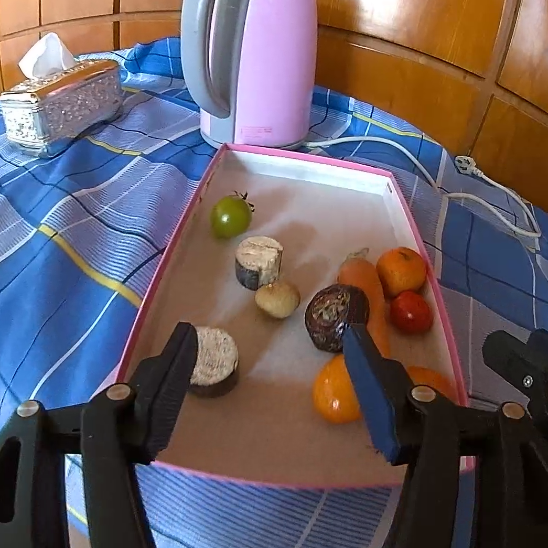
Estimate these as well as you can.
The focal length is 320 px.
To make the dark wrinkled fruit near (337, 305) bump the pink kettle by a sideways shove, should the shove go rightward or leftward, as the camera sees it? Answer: Leftward.
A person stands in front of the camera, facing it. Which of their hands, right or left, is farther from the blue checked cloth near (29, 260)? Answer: Left.
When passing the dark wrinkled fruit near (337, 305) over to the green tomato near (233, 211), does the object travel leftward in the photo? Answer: Yes.
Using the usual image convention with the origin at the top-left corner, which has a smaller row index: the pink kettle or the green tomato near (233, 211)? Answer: The pink kettle.
